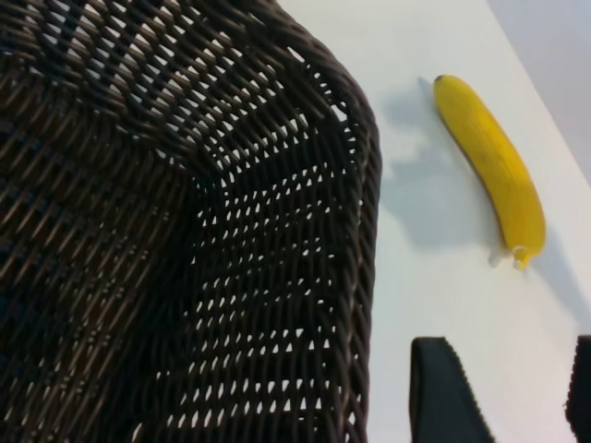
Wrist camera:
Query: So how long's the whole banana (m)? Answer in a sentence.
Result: I'd say 0.179 m.
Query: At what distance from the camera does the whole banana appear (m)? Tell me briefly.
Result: Looks like 0.434 m.
